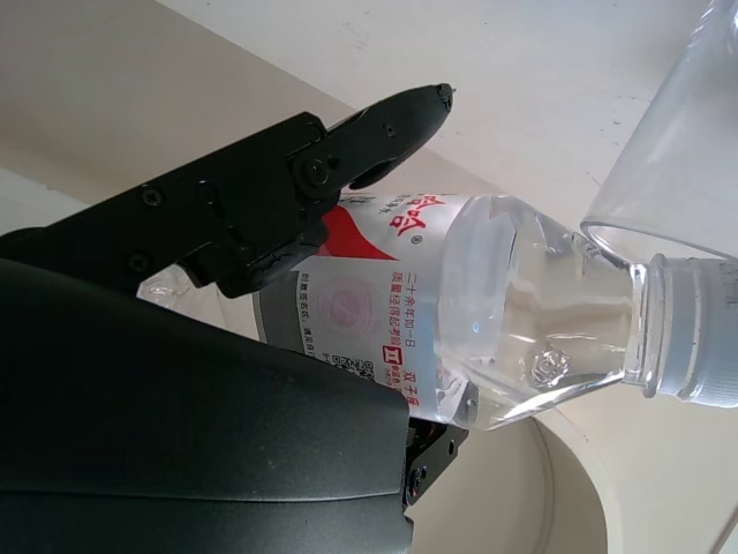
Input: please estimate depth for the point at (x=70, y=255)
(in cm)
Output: 6.7
